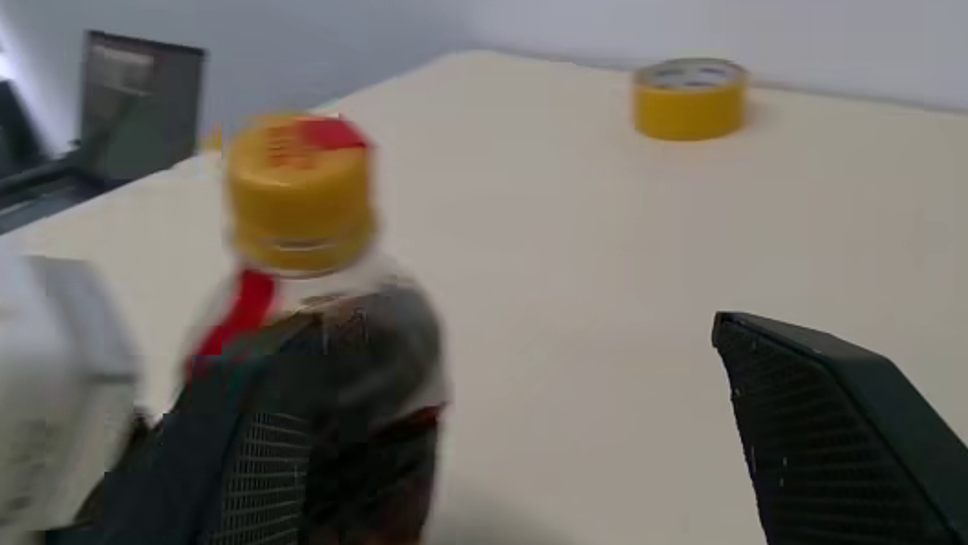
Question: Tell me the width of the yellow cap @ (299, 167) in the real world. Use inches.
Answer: About 1.1 in across.

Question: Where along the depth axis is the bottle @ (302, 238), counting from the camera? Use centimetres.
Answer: Roughly 13.7 cm from the viewpoint.

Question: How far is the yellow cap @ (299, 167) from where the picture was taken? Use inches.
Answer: 5.3 in, roughly.

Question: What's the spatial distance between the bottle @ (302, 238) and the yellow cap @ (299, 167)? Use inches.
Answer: They're about 0.5 in apart.

